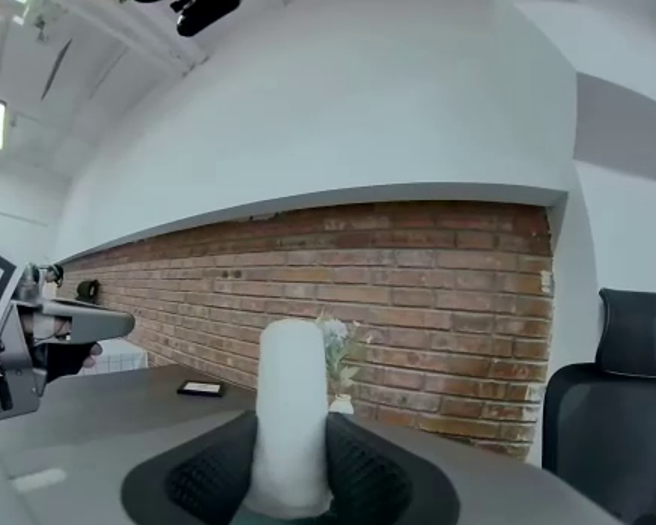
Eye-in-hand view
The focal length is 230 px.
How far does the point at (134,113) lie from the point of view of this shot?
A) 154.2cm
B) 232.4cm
A) 154.2cm
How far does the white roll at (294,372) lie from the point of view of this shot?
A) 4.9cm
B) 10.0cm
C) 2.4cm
B) 10.0cm
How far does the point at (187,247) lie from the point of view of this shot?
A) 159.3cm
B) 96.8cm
B) 96.8cm
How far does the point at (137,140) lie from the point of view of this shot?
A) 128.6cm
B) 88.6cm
A) 128.6cm
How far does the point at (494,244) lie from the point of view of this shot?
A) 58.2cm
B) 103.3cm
A) 58.2cm
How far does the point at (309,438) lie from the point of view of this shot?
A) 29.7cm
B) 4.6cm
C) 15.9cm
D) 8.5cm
D) 8.5cm
